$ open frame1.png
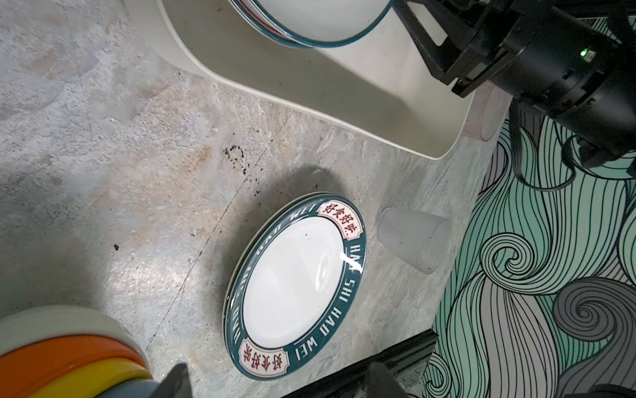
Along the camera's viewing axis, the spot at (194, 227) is 261mm out.
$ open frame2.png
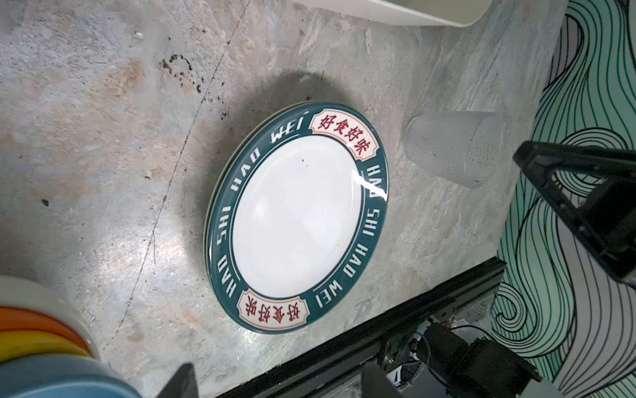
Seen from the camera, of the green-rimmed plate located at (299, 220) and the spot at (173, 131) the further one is the green-rimmed plate located at (299, 220).
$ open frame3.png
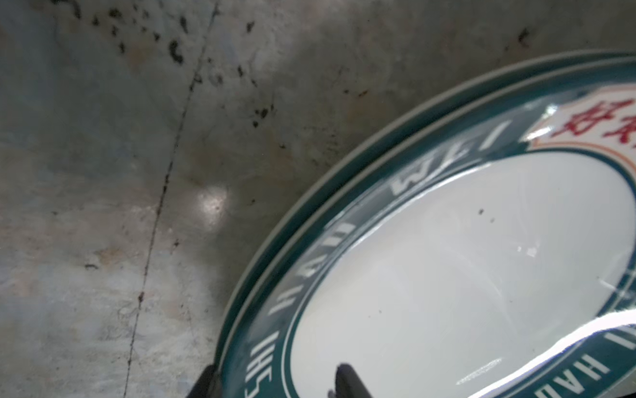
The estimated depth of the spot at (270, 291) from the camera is 87mm.
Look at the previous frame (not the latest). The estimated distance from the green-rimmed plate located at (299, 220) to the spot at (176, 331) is 140mm.
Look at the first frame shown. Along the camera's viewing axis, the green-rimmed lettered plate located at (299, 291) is 388mm out.
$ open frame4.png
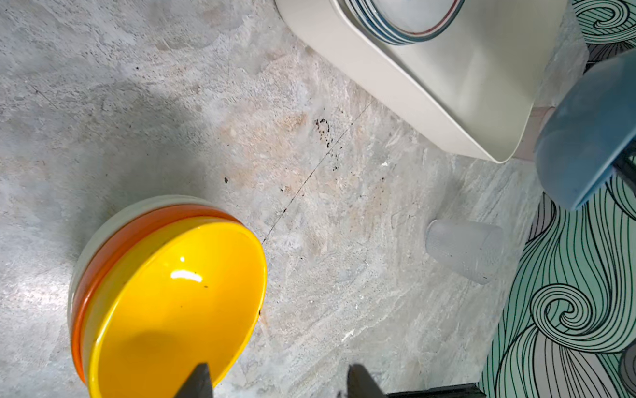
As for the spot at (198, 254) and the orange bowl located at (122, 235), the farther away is the spot at (198, 254).
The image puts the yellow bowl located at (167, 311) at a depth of 203mm.
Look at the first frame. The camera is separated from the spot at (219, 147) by 257mm.
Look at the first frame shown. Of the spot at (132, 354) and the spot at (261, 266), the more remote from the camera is the spot at (261, 266).
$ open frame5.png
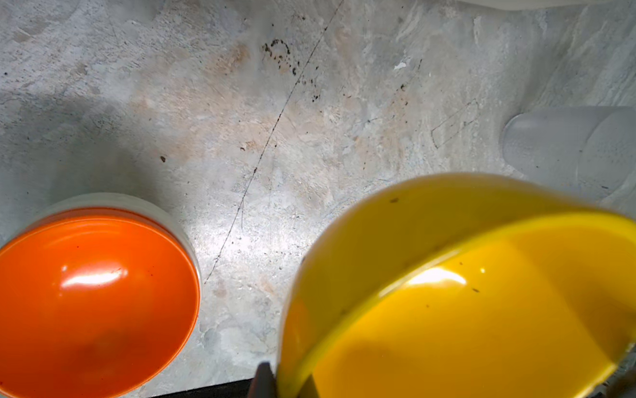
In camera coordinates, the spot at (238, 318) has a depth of 293mm.
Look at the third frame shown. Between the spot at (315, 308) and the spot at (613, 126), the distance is 102mm.
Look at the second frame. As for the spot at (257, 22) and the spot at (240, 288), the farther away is the spot at (240, 288).
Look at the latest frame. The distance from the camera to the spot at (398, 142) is 306mm.
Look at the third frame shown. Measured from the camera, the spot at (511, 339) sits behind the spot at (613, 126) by 69mm.
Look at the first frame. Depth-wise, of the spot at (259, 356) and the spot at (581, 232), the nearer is the spot at (259, 356).
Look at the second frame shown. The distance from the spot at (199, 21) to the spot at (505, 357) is 527mm.
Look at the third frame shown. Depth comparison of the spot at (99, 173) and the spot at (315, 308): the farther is the spot at (315, 308).
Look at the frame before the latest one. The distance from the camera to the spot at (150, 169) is 224mm.
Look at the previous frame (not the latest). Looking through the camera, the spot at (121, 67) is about 199mm away.
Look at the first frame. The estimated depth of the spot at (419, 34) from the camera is 287mm.
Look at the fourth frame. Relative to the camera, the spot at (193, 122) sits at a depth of 239mm.
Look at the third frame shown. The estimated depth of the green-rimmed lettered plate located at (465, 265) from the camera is 131mm.
